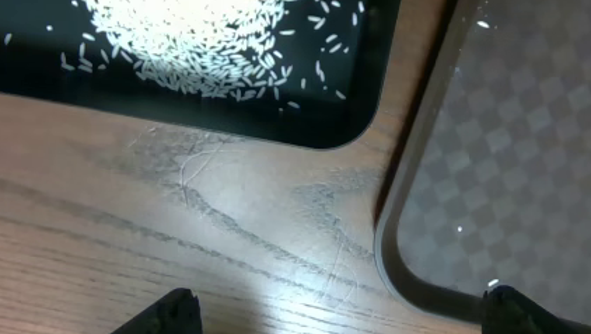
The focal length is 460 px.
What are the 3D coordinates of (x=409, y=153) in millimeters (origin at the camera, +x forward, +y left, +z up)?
(241, -62, 7)

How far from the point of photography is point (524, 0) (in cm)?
22.2

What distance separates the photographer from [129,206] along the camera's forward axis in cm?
26.0

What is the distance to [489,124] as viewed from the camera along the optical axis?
0.24 meters

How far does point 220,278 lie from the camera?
0.27 meters

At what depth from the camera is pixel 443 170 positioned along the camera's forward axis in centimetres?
24.6

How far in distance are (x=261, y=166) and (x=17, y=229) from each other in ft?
0.46

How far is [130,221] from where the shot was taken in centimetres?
26.3

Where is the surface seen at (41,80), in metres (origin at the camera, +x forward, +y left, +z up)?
(0.239, 0.127, 0.044)

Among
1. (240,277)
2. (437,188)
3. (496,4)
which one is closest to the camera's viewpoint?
(496,4)

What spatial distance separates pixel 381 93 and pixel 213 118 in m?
0.09

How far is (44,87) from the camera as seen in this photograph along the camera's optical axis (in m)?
0.24

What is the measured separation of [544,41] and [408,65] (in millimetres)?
73

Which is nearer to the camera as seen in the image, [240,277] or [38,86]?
[38,86]

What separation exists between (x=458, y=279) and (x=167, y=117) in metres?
0.19

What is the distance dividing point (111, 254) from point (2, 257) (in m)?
0.06

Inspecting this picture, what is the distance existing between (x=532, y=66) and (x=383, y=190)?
0.344 feet

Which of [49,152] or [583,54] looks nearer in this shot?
[583,54]

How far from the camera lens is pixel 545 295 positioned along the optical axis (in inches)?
10.45

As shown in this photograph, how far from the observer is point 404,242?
0.26 m

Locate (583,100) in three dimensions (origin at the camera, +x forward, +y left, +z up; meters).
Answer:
(0.234, -0.159, 0.037)

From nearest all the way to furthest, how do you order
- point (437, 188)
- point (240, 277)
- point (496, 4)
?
point (496, 4) → point (437, 188) → point (240, 277)

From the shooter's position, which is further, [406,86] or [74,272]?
[74,272]
